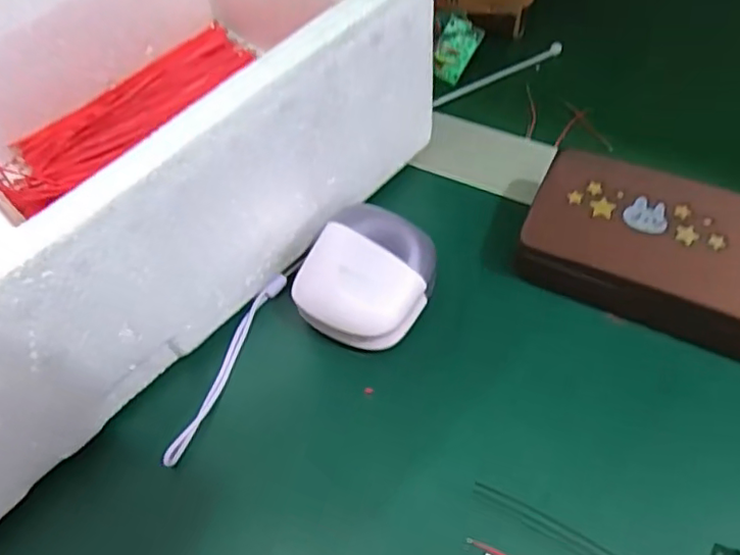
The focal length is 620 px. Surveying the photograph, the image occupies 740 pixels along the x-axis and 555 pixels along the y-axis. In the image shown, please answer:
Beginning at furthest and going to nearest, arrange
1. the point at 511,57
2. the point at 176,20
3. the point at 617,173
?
the point at 511,57, the point at 176,20, the point at 617,173

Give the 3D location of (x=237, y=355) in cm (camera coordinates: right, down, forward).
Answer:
(-6.1, 3.6, 28.5)

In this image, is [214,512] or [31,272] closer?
[31,272]

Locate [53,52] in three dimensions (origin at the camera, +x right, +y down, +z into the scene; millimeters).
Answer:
(-154, -110, 304)

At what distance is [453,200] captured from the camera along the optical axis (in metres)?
0.321

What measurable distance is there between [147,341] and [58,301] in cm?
5.5

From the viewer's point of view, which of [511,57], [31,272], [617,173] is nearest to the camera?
[31,272]

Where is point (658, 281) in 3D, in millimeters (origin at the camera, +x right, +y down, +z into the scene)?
(117, 1, 253)

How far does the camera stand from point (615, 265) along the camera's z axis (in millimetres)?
259

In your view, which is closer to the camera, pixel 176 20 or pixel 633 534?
pixel 633 534

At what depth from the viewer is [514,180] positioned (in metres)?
0.325

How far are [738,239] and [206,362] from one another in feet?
0.758

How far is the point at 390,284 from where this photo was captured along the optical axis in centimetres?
26.5

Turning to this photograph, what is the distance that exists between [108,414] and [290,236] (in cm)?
10.9

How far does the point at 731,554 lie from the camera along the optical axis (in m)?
0.226

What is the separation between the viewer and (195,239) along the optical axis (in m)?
0.238

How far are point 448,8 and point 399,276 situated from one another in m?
0.205

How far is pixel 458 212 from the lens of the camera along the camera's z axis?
1.040ft

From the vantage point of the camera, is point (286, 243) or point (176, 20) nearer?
point (286, 243)

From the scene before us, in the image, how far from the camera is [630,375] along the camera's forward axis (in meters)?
0.263

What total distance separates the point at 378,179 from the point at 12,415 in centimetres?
18.7

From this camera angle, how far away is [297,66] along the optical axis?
22.4cm

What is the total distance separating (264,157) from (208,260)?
48 millimetres
